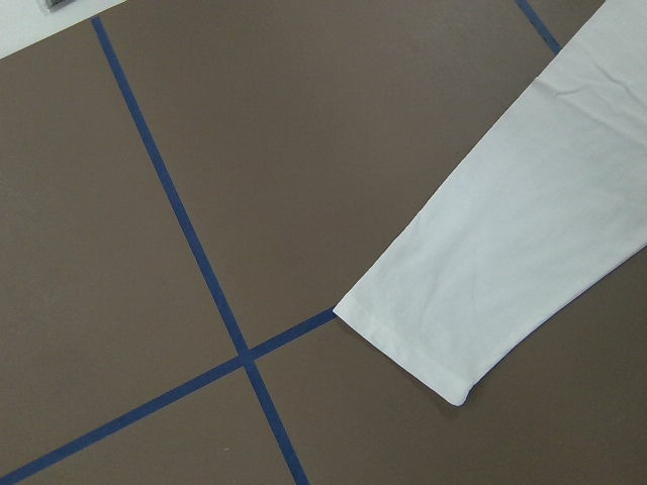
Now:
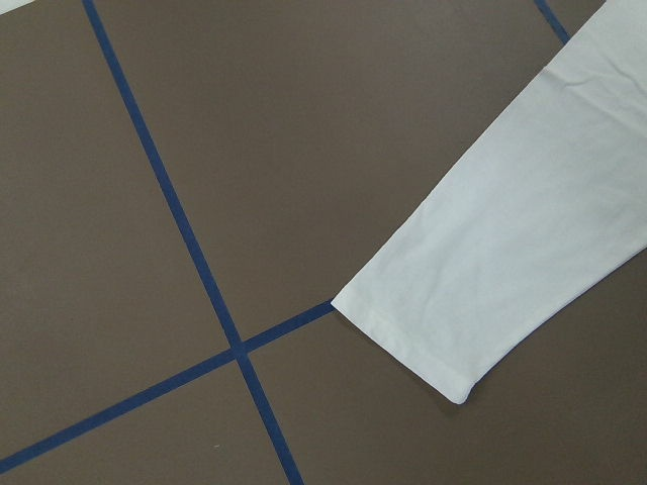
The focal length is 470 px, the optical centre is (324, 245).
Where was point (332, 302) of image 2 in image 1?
[333, 310]
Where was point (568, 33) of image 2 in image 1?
[560, 44]
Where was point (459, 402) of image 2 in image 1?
[458, 404]
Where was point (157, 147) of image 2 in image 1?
[166, 165]
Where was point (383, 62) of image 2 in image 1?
[379, 78]
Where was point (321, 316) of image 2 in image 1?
[324, 323]
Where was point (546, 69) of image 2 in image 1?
[538, 79]
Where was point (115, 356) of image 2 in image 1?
[130, 364]
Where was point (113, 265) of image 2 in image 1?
[127, 278]
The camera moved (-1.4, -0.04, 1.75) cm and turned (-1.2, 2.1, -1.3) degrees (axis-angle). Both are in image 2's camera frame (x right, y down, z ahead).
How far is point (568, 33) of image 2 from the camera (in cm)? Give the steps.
Match in image 1: (560, 44)
Lens distortion: small
Without the rotation = (560, 44) rotated by (1.2, -2.1, 1.3) degrees = (545, 41)
Disparity in x = 545 - 568 = -23 px
Pixels from centre = 545 - 324 = 221 px
Depth = (focal length · move right - pixels from centre · move ahead) / disparity = (470 · (-1.4) - 221 · 1.75) / (-23) = (-658 - 386.75) / (-23) = -1044.75 / (-23) = 45.4 cm
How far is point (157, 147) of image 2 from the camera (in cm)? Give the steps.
Match in image 1: (166, 165)
Lens distortion: small
Without the rotation = (166, 165) rotated by (1.2, -2.1, 1.3) degrees = (148, 150)
Disparity in x = 148 - 157 = -9 px, too small to triangulate
Depth ≈ 42.6 cm
